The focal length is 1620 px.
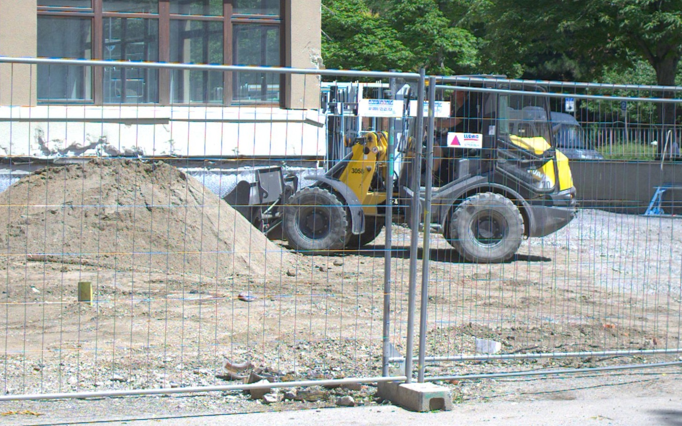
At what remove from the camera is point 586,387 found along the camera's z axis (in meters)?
10.8

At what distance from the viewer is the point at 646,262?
71.6 ft

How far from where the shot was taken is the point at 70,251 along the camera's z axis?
1891 centimetres

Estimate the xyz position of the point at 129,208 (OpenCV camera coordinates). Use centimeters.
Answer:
(-251, -5, 1928)

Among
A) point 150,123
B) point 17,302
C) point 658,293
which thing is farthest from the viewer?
point 150,123

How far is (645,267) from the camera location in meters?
20.9

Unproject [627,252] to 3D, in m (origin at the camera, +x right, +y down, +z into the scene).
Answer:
(4.16, 0.57, 23.73)

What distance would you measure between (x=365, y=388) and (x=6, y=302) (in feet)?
20.7

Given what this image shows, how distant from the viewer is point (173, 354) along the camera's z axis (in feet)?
39.3

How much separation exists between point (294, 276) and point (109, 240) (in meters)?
2.21

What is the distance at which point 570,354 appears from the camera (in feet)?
38.6

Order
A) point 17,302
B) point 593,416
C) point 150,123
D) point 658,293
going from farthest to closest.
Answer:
point 150,123, point 658,293, point 17,302, point 593,416

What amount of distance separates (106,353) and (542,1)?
101 ft

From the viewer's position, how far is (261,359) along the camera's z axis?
11910 millimetres

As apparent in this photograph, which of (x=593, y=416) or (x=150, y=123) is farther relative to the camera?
(x=150, y=123)

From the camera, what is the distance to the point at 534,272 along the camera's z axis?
20.4m

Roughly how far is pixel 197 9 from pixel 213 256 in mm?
18417

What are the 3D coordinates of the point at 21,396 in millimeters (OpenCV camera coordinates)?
(-1948, 1115, 9887)

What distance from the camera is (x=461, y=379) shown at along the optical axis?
1092cm

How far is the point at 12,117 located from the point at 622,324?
15.9m

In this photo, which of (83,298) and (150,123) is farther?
(150,123)

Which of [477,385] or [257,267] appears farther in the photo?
[257,267]

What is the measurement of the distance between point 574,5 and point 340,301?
26.1 metres
